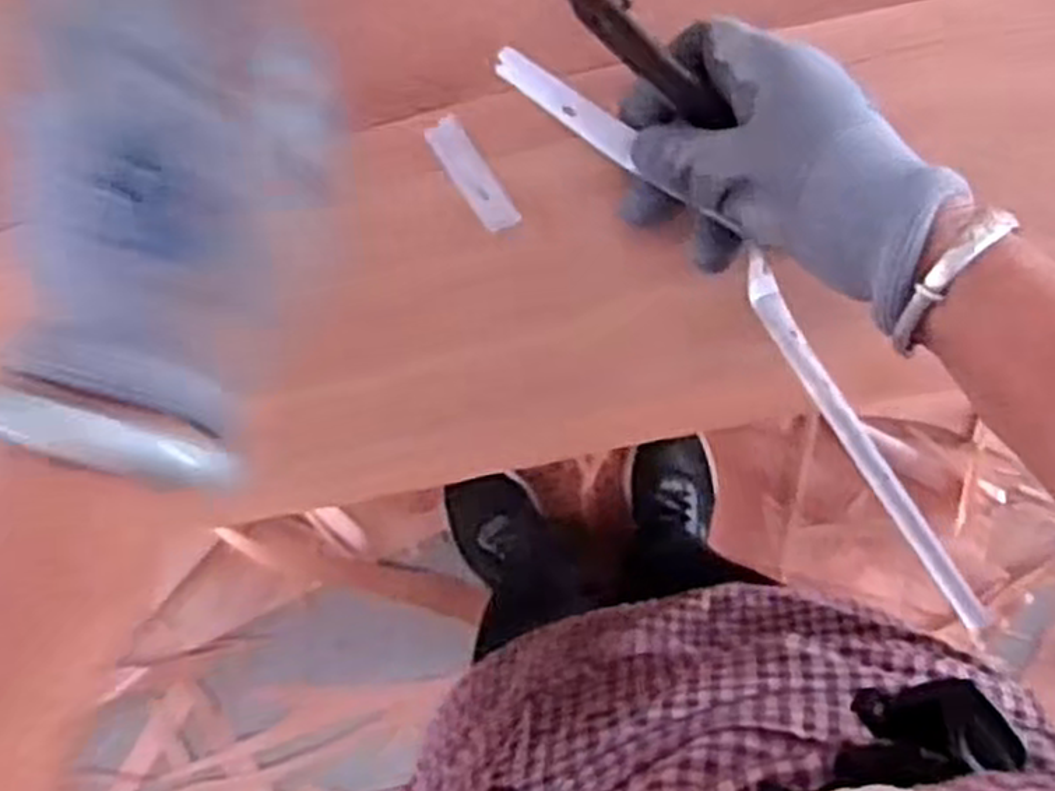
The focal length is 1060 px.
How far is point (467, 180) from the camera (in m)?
0.40
